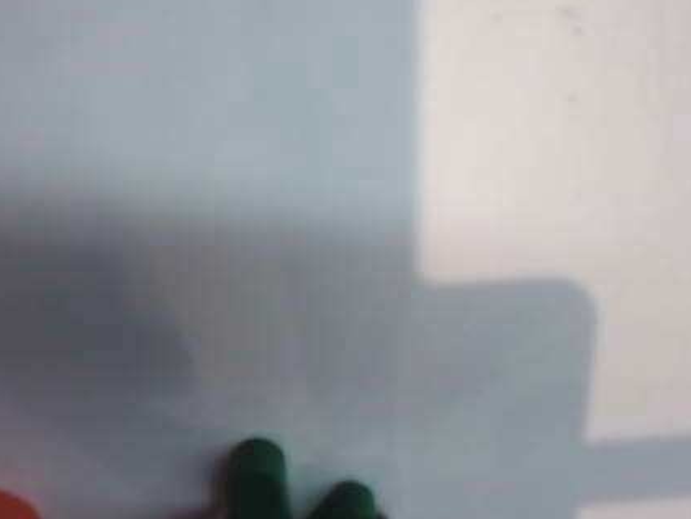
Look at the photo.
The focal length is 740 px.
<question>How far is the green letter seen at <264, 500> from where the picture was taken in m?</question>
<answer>0.087 meters</answer>
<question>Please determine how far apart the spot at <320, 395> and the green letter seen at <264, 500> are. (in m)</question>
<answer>0.013 meters</answer>
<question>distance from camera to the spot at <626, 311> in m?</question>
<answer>0.091 meters</answer>
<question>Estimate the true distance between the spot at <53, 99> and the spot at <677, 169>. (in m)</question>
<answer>0.067 meters</answer>
